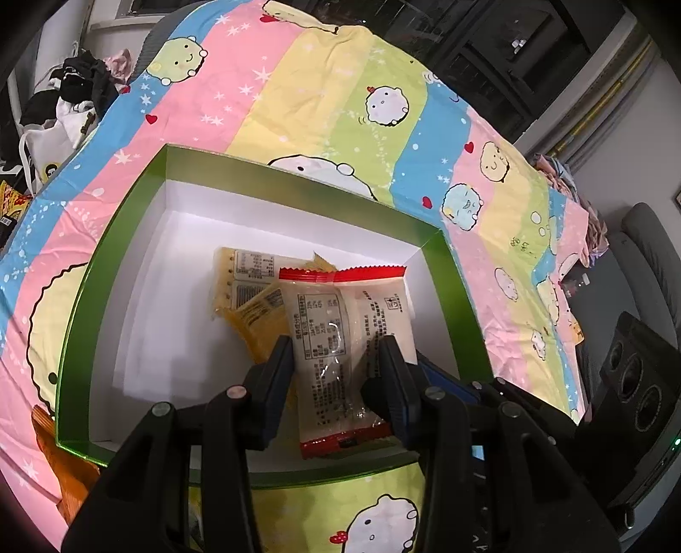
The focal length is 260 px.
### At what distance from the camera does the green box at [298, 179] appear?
0.191m

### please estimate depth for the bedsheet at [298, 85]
0.288m

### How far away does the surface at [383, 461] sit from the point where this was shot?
0.107m

